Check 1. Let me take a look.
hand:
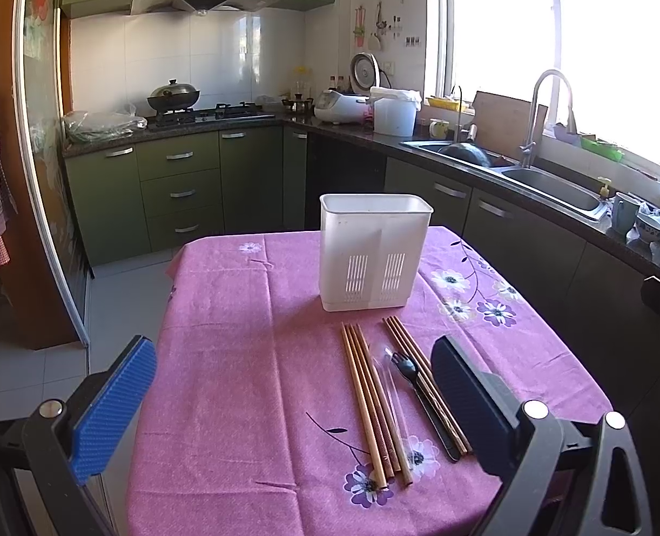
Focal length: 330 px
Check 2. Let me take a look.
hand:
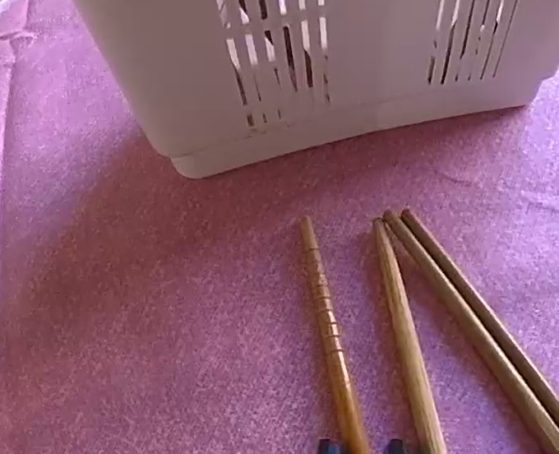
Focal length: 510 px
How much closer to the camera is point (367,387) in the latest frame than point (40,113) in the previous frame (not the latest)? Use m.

0.764

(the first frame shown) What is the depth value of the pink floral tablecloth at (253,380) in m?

0.363

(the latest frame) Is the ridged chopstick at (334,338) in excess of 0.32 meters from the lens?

no

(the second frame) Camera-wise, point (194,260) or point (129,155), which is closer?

point (194,260)

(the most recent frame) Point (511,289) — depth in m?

0.134

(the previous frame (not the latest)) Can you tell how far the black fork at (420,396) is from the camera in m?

0.356

